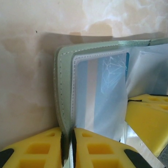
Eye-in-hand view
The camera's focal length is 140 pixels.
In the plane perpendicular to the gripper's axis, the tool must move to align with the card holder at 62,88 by 0.004 m to the left and 0.033 m up.
